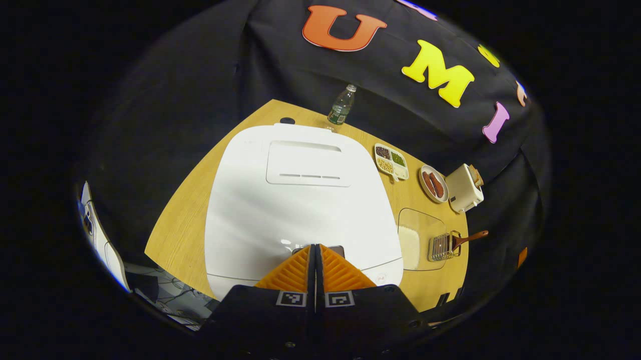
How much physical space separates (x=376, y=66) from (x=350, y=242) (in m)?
0.65

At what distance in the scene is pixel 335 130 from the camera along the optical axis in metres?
0.49

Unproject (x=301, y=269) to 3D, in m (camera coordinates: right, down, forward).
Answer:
(-0.013, 0.070, 0.096)

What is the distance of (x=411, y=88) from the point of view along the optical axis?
45.2cm

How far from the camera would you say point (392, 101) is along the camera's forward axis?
1.713 feet

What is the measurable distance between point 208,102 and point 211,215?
641 millimetres

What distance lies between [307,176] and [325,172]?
24mm

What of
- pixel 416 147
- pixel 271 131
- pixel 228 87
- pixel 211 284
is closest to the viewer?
pixel 211 284

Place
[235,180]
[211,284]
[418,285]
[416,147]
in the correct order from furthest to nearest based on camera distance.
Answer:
[416,147] → [418,285] → [235,180] → [211,284]

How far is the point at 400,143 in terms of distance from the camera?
0.68 metres

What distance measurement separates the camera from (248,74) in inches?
19.37

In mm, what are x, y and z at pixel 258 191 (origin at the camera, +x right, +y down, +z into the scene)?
(-63, 10, 153)

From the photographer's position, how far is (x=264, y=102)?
0.61 meters

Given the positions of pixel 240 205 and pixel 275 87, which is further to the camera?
pixel 275 87

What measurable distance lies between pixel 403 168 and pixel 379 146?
0.415 ft

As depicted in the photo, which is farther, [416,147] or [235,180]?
[416,147]

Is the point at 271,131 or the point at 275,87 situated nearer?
the point at 271,131

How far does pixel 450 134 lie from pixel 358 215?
0.77 m

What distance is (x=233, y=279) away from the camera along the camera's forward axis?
9.8 centimetres

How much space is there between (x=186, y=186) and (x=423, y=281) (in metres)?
0.66

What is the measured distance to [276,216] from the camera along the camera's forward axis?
144 mm

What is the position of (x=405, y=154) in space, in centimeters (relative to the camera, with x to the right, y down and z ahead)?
(36.9, -13.8, 61.0)

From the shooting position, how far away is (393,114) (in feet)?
1.86
